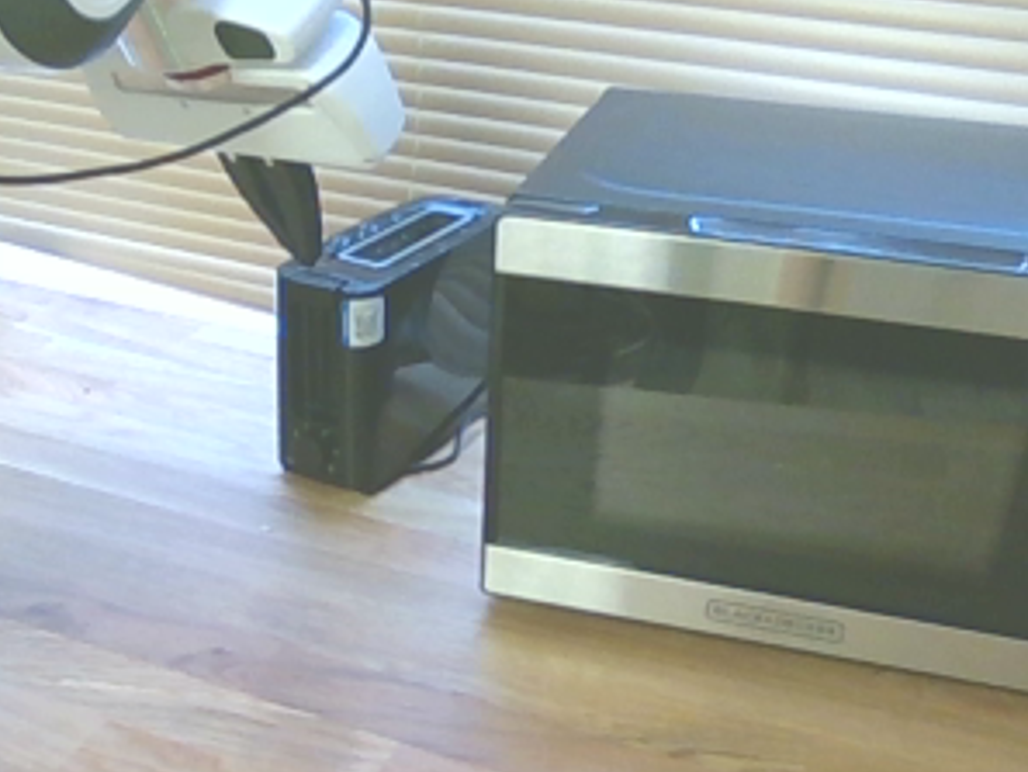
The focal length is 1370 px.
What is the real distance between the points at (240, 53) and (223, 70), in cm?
3.8
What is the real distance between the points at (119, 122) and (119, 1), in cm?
21.3
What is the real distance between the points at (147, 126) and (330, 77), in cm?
16.3
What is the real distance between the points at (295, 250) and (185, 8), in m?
0.201
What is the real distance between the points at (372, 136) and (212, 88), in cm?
10.0
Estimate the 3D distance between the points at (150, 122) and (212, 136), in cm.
4.4
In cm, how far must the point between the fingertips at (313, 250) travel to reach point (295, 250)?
1.4
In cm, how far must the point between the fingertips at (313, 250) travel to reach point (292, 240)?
2.2
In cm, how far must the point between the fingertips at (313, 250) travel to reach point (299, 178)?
6.9
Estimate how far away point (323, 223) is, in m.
0.842
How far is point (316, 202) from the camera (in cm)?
82.5
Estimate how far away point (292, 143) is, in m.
0.748
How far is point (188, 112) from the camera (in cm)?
76.9
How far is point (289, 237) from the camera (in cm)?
83.9
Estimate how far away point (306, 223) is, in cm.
82.2
